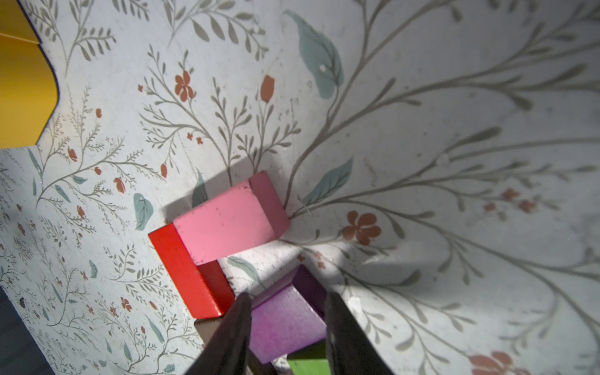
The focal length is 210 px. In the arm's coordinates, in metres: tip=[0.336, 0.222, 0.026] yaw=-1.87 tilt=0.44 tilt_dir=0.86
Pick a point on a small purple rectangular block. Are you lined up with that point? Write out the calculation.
Small purple rectangular block: at (286, 327)
Spot straight below the gripper: (296, 296)
Offset right in the image ≈ -0.005 m
Offset up in the image ≈ -0.020 m
Image right, in the arm's axes = (cos(yaw), sin(yaw)) = (cos(-1.87), sin(-1.87)) = (-0.295, -0.956)
Image up, in the arm's axes = (-sin(yaw), cos(yaw)) = (0.956, -0.295)
Move = offset right × image right + offset up × image up = -0.005 × (-0.295, -0.956) + (-0.020) × (0.956, -0.295) = (-0.018, 0.011) m
New position = tip + move = (0.336, 0.222) + (-0.018, 0.011) = (0.318, 0.233) m
Distance to move = √((-0.018)² + 0.011²) = 0.021 m
Lined up (within 0.02 m)? 0.021 ≥ 0.02, so no
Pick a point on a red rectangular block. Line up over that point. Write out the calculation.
Red rectangular block: at (184, 270)
Spot straight below the gripper: (296, 296)
Offset right in the image ≈ -0.072 m
Offset up in the image ≈ -0.008 m (measured in the arm's xy plane; from this camera angle, the point appears above the landing spot)
Image right, in the arm's axes = (cos(yaw), sin(yaw)) = (cos(-1.87), sin(-1.87)) = (-0.295, -0.956)
Image up, in the arm's axes = (-sin(yaw), cos(yaw)) = (0.956, -0.295)
Move = offset right × image right + offset up × image up = -0.072 × (-0.295, -0.956) + (-0.008) × (0.956, -0.295) = (0.014, 0.071) m
New position = tip + move = (0.336, 0.222) + (0.014, 0.071) = (0.350, 0.293) m
Distance to move = √(0.014² + 0.071²) = 0.072 m
Lined up already (within 0.02 m)? 0.072 ≥ 0.02, so no
